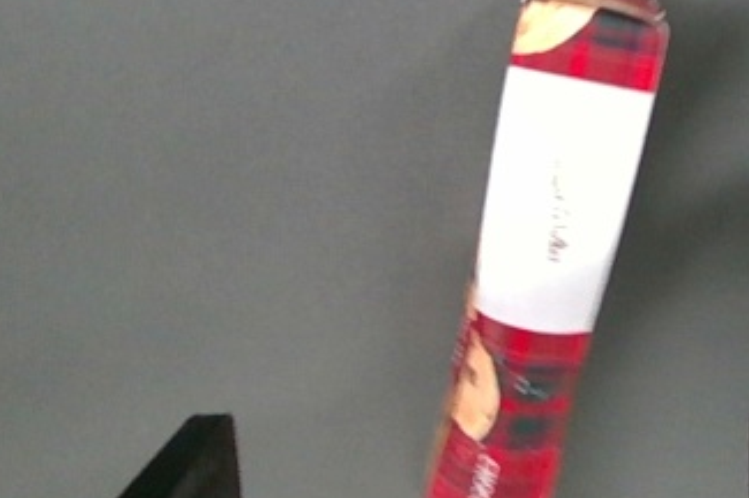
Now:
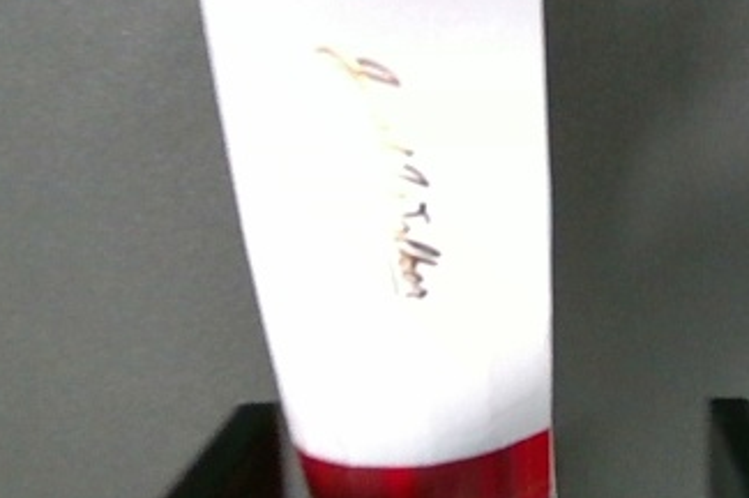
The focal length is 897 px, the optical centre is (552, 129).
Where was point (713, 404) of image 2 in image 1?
on the gripper
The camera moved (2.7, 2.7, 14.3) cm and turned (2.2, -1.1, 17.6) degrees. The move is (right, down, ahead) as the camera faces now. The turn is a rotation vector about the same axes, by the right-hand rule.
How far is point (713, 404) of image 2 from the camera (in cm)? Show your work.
Same point in image 1: it moves with the camera, so can't triangulate
Depth by eye ≈ 14.7 cm
